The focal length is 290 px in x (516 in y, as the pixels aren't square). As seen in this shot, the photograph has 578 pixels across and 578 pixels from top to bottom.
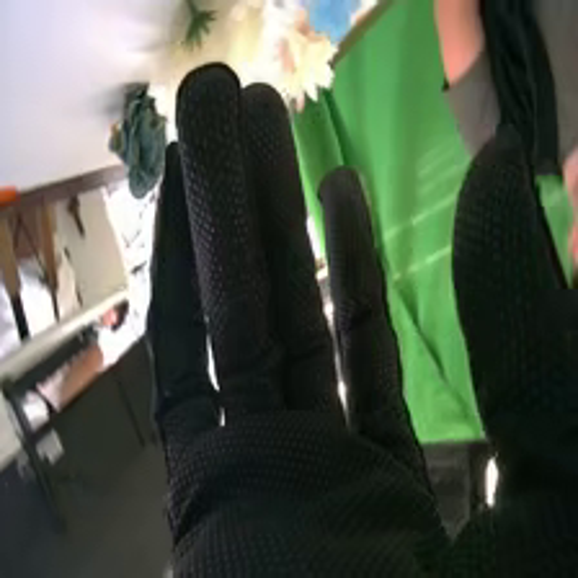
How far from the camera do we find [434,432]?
4.599ft

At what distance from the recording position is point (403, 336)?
1.381 m
